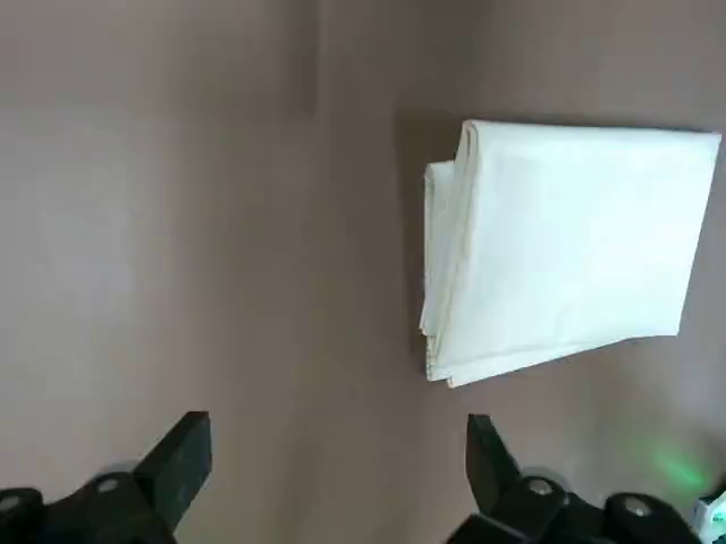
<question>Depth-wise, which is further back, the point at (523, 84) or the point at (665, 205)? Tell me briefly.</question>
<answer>I'd go with the point at (665, 205).</answer>
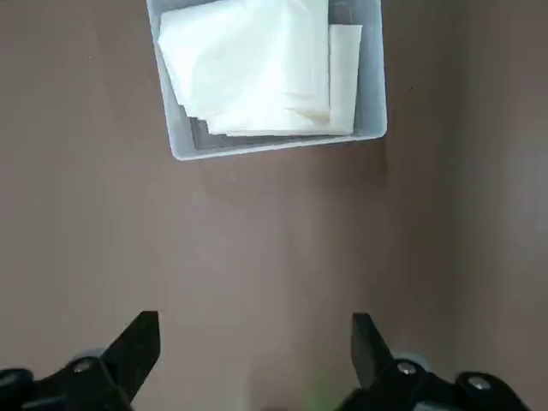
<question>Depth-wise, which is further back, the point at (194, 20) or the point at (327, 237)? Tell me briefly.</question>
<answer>I'd go with the point at (327, 237).</answer>
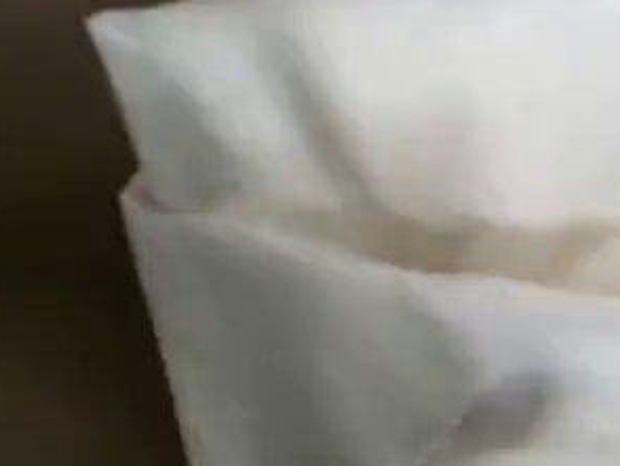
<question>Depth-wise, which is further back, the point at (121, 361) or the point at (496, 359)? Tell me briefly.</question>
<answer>I'd go with the point at (121, 361).</answer>
